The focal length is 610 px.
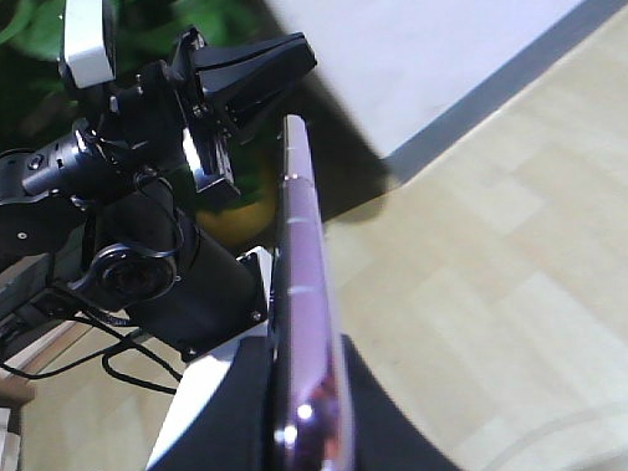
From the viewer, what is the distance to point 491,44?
1.490 metres

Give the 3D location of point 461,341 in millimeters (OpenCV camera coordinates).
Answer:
(309, 221, 1301)

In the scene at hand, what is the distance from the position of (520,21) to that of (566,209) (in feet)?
1.556

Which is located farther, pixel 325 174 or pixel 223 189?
pixel 325 174

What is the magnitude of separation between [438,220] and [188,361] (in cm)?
103.4

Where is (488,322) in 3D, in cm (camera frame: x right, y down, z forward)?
(36.1, 18.1, 129.5)

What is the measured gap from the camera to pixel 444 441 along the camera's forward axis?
1200mm

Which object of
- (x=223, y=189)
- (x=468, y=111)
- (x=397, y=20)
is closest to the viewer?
(x=223, y=189)

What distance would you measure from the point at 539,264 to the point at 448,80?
0.498m

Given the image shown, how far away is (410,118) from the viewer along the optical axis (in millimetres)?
1527

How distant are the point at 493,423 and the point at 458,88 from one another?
0.800m

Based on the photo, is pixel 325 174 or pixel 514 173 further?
pixel 325 174

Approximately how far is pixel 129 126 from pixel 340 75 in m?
1.055

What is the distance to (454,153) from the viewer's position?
1606 mm

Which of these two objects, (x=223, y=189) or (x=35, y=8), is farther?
(x=35, y=8)

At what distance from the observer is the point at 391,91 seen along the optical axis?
1457 mm

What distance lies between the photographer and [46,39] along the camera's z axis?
1100 mm

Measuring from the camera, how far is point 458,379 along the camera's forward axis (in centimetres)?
125.9

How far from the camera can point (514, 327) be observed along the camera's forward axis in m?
1.263

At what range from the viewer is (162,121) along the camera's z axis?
1.244ft

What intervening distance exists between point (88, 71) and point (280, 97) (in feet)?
0.390

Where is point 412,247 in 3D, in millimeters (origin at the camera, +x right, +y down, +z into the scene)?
(238, 30, 1499)

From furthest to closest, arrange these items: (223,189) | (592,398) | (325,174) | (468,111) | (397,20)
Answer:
(325,174) → (468,111) → (397,20) → (592,398) → (223,189)
